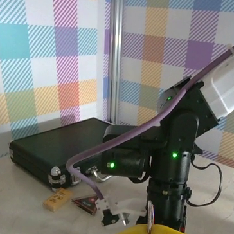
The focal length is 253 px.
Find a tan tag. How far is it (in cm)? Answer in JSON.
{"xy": [58, 199], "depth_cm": 53.9}
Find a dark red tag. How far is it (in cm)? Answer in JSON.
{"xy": [85, 204], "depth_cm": 54.1}
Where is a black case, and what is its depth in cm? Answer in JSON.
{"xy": [61, 146], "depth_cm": 64.2}
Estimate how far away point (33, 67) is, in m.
0.736
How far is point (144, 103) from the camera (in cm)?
99.4
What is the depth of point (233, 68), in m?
0.295
